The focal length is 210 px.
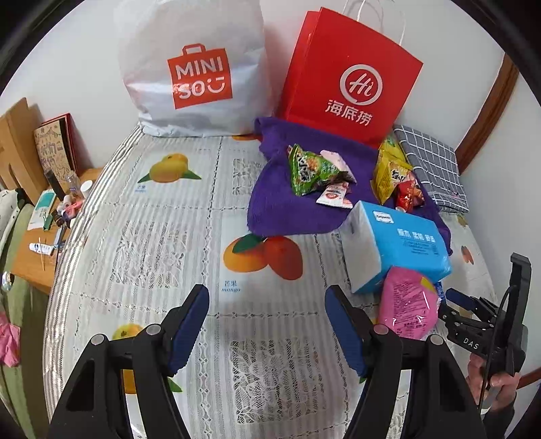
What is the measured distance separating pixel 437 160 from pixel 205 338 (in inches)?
27.52

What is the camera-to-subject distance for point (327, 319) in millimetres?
186

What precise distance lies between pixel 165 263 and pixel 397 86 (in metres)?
0.465

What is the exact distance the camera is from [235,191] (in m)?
0.254

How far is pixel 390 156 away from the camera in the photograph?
268 mm

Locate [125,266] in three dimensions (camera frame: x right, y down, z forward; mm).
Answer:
(-138, 32, 169)

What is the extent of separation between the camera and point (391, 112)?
12.05 inches

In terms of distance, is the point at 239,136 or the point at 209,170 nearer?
the point at 209,170

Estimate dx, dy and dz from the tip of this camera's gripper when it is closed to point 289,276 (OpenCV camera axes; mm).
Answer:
(24, 7, 74)

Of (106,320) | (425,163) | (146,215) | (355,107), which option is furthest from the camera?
(425,163)

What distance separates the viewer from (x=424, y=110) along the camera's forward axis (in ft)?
1.255

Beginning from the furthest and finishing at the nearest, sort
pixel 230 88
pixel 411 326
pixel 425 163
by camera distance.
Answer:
pixel 425 163
pixel 230 88
pixel 411 326

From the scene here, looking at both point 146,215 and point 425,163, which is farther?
point 425,163

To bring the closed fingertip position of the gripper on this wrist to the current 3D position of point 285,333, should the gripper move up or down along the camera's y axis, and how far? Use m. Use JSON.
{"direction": "down", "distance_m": 0.053}

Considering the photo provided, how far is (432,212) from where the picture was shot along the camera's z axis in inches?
12.39

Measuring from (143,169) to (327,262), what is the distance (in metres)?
0.272

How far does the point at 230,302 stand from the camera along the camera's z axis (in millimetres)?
176

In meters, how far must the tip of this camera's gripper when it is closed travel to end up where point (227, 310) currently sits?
0.062

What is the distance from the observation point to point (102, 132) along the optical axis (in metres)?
0.376

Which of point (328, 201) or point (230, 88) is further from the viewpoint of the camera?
point (230, 88)

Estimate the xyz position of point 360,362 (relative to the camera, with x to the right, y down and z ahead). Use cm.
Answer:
(3.6, 4.9, 6.3)

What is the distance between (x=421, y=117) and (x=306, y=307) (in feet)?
2.028

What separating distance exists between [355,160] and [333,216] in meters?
0.218

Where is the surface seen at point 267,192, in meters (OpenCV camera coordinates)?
(0.002, -0.045, 0.222)

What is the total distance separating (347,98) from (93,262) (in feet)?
1.469

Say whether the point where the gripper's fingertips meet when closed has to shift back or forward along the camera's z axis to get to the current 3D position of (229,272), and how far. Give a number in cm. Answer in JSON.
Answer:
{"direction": "forward", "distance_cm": 6.2}

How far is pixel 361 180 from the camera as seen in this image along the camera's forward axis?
1.115ft
